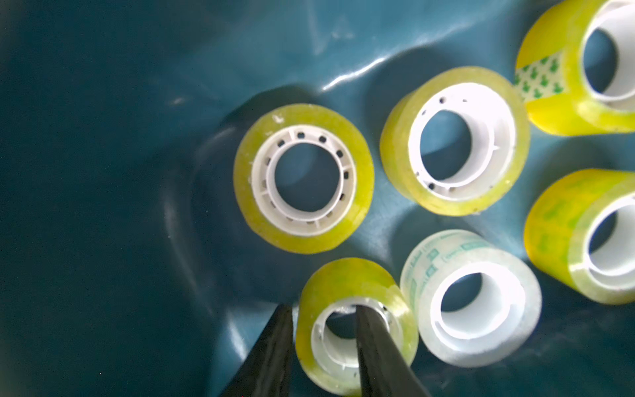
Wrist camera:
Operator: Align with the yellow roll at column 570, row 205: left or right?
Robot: right
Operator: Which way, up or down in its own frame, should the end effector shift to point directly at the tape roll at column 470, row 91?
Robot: up
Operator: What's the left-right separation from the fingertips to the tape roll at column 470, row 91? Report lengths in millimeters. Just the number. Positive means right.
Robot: 54
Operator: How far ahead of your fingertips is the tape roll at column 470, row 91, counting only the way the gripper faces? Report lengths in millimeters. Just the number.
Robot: 25
